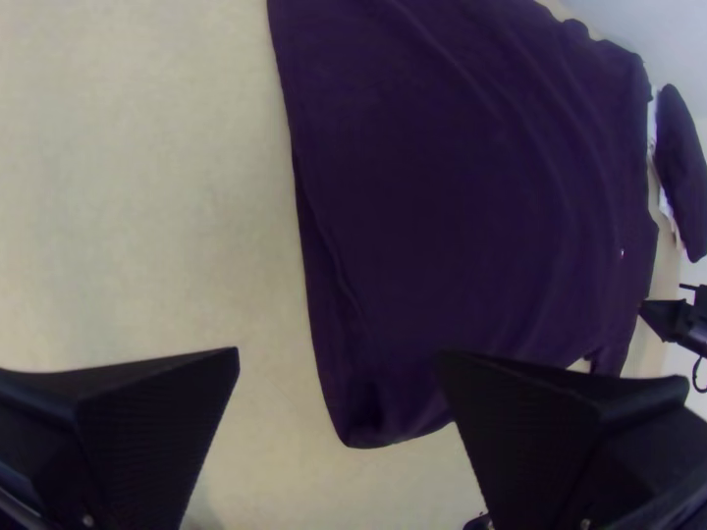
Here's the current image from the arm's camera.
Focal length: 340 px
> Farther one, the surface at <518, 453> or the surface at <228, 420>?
surface at <228, 420>
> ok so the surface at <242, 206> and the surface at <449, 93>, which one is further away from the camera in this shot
surface at <449, 93>
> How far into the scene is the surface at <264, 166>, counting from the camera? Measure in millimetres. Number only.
215
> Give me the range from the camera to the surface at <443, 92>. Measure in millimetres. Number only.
249
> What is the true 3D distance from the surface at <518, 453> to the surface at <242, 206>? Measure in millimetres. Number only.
205
